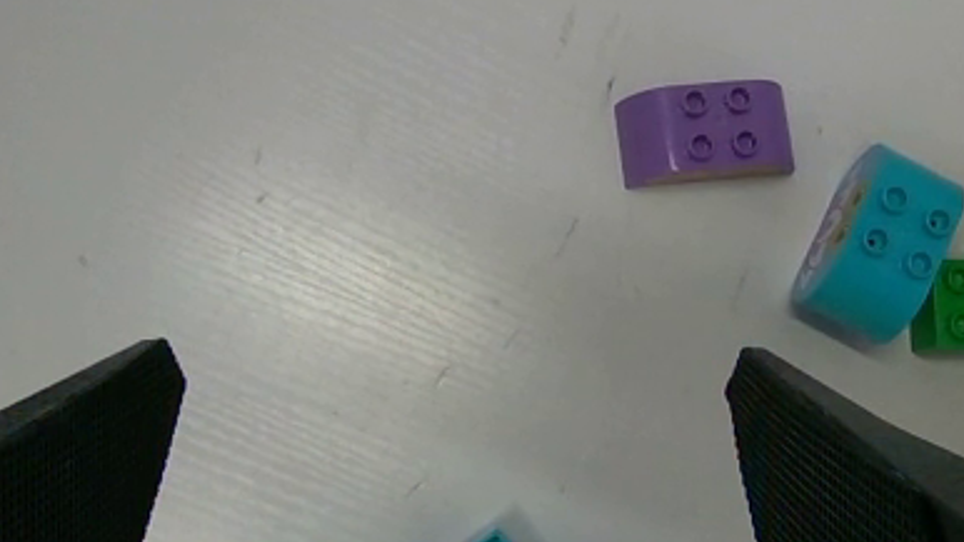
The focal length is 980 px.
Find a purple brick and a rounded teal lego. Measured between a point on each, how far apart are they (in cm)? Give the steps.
Purple brick: at (723, 128), depth: about 34.0 cm
Rounded teal lego: at (882, 241), depth: about 31.6 cm
Gap across the image: about 6.1 cm
Depth gap = 34.0 - 31.6 = 2.4 cm
Straight-line distance = sqrt(gap across the image^2 + depth gap^2) = sqrt(6.1^2 + 2.4^2) = 6.6 cm
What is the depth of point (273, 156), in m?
0.348
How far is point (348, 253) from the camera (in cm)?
34.3
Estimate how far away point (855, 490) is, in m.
0.099
